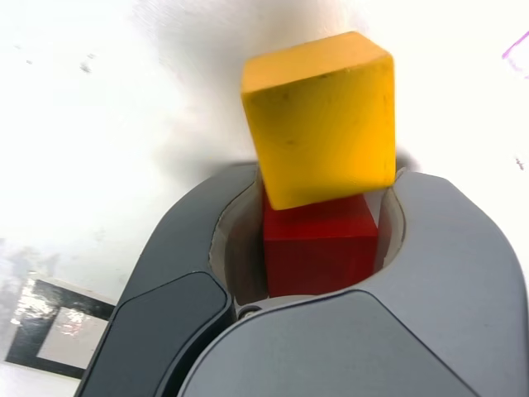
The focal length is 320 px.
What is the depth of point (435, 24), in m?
0.111
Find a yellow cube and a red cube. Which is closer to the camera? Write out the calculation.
Yellow cube: pixel (318, 101), depth ≈ 8.6 cm
Red cube: pixel (320, 246), depth ≈ 10.9 cm
Compare the depths: 8.6 < 10.9
Closer to the camera: yellow cube
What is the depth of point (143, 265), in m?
0.081
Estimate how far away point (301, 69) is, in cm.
8.9
